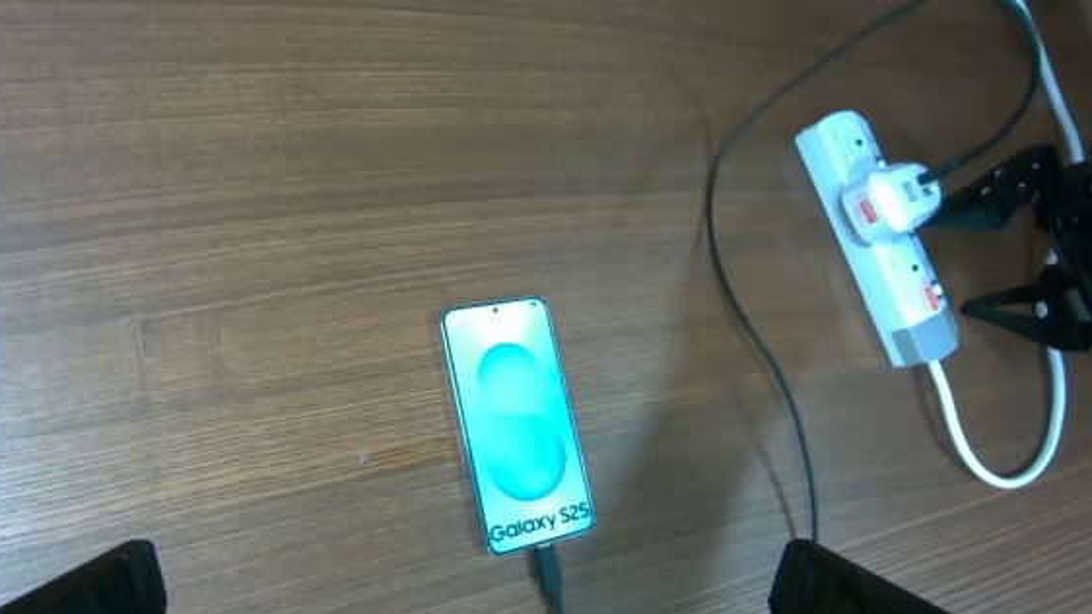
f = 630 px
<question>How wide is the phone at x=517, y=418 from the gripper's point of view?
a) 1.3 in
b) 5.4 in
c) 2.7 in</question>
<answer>c)</answer>
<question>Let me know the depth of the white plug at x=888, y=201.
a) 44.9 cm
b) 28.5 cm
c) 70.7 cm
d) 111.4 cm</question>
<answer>a)</answer>
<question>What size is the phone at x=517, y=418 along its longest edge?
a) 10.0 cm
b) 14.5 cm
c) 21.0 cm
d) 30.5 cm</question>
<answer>b)</answer>
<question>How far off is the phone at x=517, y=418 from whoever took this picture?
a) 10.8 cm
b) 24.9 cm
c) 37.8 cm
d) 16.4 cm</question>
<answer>c)</answer>
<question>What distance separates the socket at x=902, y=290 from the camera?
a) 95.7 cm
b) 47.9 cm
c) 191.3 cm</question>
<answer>b)</answer>
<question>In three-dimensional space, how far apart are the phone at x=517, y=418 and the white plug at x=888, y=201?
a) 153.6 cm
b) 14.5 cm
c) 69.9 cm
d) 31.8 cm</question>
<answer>d)</answer>
